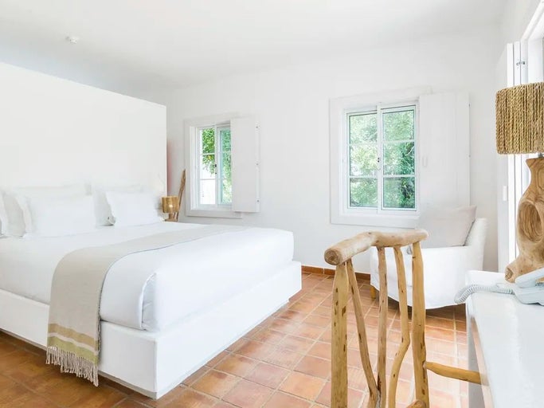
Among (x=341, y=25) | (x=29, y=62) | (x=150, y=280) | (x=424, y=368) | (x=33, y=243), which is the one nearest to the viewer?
(x=424, y=368)

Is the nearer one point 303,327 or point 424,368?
point 424,368

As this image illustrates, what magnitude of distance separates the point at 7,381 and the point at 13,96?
243cm

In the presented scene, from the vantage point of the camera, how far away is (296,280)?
313cm

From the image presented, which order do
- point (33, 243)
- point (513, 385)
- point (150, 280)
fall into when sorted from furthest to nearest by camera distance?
1. point (33, 243)
2. point (150, 280)
3. point (513, 385)

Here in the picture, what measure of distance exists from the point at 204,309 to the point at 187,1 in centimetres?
258

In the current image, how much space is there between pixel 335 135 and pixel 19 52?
12.7 ft

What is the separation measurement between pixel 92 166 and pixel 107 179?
0.79ft

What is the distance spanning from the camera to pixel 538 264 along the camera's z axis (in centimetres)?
109

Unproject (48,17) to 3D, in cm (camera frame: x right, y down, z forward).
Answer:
(-212, -176, 307)

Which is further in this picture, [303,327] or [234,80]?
[234,80]

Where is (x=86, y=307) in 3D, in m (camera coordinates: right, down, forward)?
(-1.01, 0.57, 1.77)

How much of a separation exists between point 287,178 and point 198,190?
5.41 ft

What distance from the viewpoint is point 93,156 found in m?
3.71

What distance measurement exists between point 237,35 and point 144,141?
184 cm

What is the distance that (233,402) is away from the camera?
5.79 feet

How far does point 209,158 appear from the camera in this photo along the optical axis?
5321 millimetres

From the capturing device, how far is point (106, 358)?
5.74 ft

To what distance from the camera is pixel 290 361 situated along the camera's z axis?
2193 millimetres

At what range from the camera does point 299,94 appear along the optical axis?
173 inches

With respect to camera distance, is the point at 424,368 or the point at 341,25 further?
the point at 341,25

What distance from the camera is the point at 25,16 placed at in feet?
9.89

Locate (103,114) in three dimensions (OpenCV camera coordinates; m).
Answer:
(-1.98, -1.05, 3.81)
